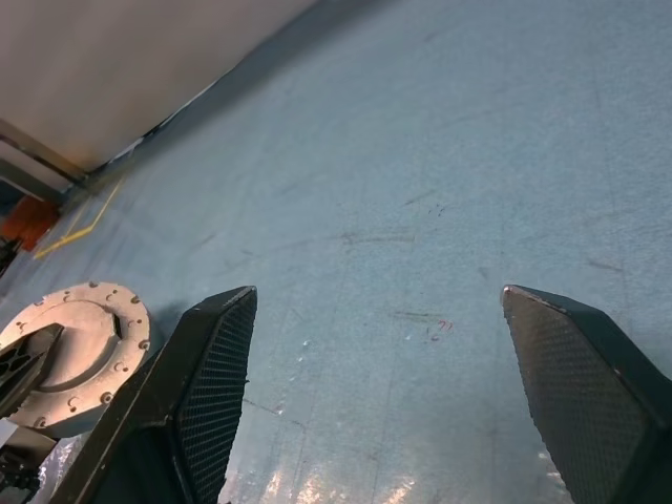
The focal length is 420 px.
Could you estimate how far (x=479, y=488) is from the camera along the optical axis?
14.6 centimetres

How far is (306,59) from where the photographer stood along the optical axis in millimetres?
470

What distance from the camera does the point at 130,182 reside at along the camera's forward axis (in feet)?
2.34

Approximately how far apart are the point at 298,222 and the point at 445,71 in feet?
0.49

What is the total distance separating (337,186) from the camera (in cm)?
30.4

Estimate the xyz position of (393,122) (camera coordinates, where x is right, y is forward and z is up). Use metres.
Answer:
(0.043, 0.296, 0.096)

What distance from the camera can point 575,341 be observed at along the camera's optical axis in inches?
2.85

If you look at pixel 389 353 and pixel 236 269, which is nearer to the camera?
pixel 389 353

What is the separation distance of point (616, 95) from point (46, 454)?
1.175 feet

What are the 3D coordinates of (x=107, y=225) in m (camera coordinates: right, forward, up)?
(-0.370, 0.667, 0.049)

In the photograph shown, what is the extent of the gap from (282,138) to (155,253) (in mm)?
200

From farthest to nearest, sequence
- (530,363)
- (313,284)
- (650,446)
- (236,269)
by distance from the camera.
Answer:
1. (236,269)
2. (313,284)
3. (530,363)
4. (650,446)

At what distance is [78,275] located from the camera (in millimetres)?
634

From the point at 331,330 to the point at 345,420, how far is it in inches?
2.08

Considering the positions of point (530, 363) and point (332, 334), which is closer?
point (530, 363)

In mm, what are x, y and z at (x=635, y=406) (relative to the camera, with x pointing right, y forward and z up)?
(44, 59, -22)

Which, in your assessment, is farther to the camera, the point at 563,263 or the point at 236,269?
the point at 236,269

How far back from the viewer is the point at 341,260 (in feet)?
0.85

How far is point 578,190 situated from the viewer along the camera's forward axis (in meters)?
0.18

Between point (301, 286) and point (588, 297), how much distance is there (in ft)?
0.55

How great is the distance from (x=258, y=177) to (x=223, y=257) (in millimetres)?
88

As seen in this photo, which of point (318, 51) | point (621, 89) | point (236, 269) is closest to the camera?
point (621, 89)

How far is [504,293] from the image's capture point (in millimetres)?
106
